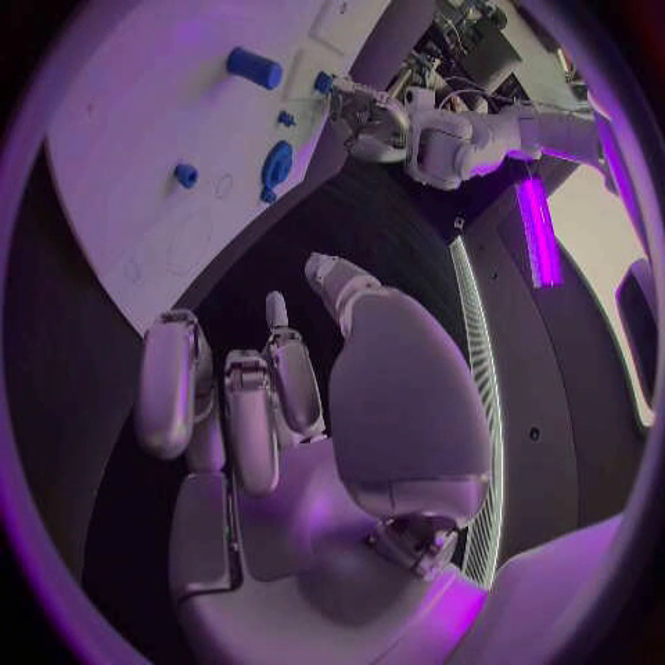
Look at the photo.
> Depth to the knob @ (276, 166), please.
22.2 cm
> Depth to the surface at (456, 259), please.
254.2 cm
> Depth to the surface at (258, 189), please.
23.6 cm
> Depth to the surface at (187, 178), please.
9.0 cm
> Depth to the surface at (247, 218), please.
26.0 cm
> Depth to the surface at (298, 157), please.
28.5 cm
